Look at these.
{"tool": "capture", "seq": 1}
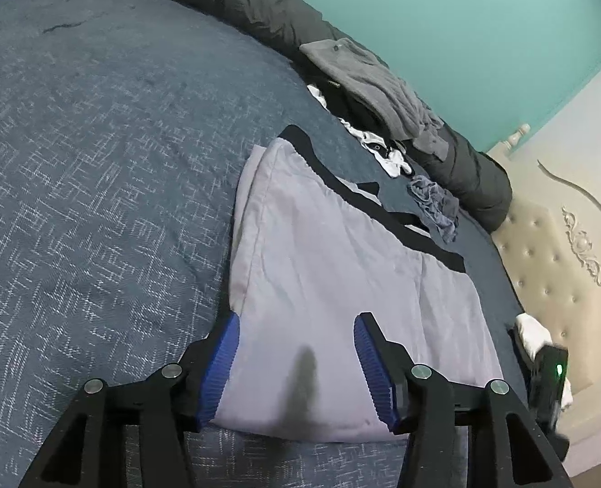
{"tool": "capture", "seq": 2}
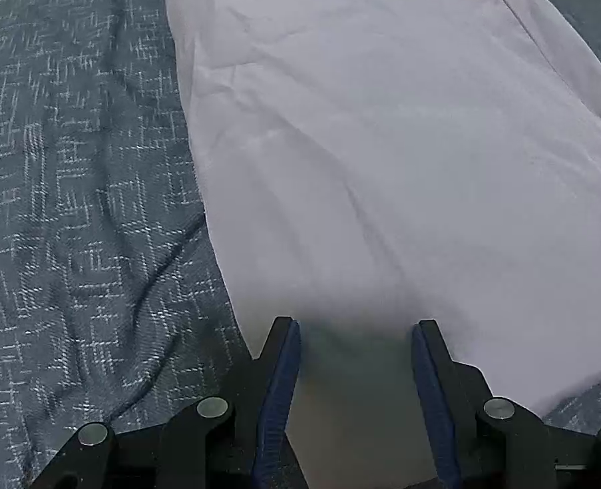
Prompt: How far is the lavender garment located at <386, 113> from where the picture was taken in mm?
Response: 161

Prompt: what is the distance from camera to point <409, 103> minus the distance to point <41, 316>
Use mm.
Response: 30

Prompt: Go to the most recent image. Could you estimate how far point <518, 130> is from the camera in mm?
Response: 173

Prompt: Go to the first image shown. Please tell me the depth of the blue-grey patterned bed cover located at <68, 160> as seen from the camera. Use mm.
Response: 149

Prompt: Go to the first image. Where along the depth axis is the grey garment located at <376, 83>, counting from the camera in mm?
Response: 606

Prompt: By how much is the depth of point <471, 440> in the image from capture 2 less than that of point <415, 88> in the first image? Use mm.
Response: 950

